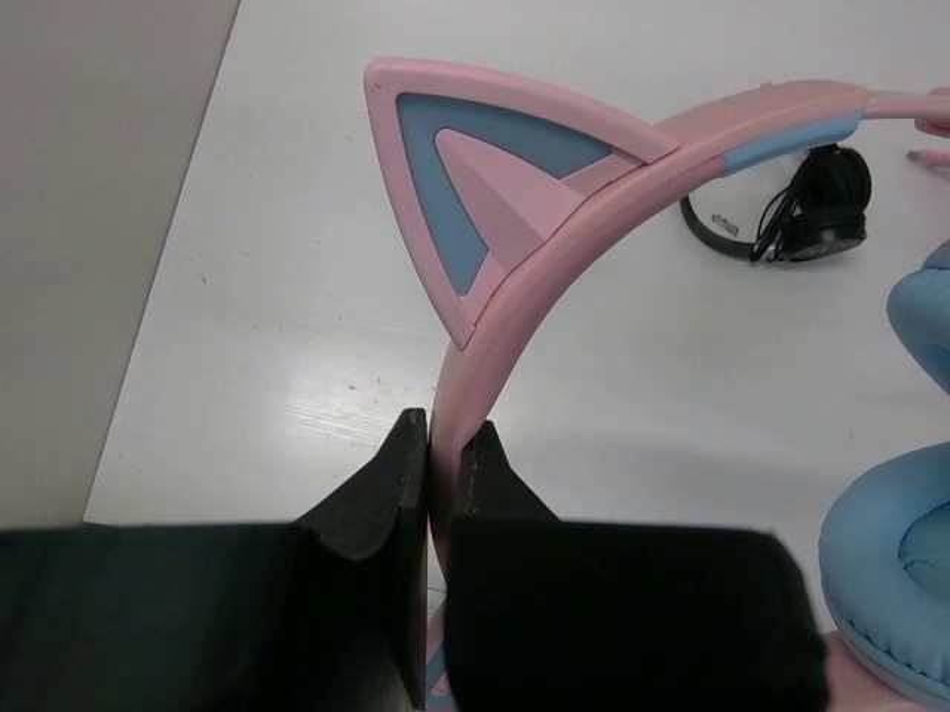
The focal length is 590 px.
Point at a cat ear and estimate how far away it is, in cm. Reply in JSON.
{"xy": [490, 155], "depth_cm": 10.5}
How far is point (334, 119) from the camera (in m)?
0.599
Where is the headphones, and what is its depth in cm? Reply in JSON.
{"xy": [812, 221], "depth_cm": 50.8}
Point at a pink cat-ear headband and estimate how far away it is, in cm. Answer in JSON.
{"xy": [515, 177], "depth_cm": 10.7}
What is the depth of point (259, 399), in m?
0.539
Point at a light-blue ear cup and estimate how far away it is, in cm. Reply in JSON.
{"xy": [885, 530], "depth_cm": 17.0}
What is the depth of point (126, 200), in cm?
51.3
